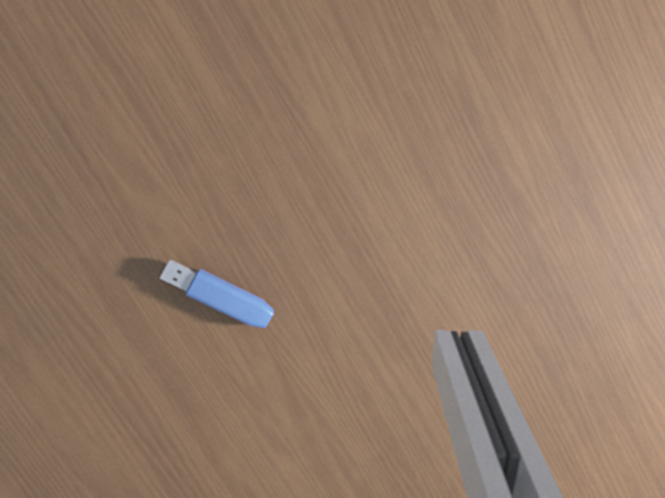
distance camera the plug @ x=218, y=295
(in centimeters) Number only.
19.8

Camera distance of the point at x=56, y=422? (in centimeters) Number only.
20.2

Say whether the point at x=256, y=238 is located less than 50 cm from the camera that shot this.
yes

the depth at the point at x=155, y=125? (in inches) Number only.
7.8

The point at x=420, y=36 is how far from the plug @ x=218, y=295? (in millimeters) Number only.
144

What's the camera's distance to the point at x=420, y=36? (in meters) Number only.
0.216

